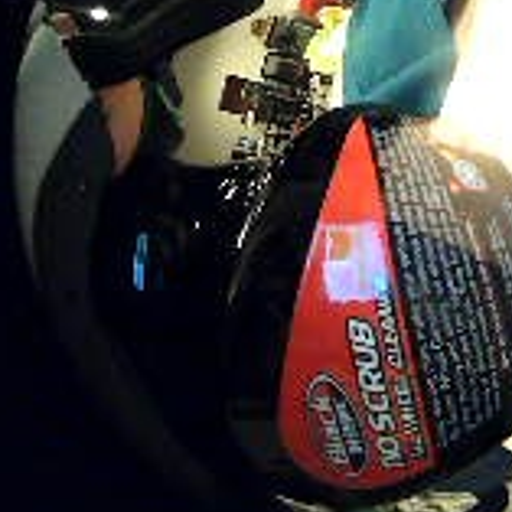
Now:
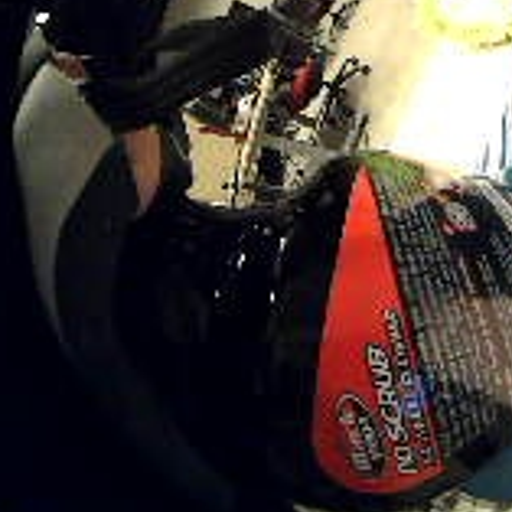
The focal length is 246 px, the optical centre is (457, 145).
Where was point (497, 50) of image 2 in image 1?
hidden
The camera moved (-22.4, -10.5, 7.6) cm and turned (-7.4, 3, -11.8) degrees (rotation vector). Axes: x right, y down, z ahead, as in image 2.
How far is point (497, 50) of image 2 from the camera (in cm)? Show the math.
In image 1: hidden, so can't triangulate
Estimated depth ≈ 32.0 cm
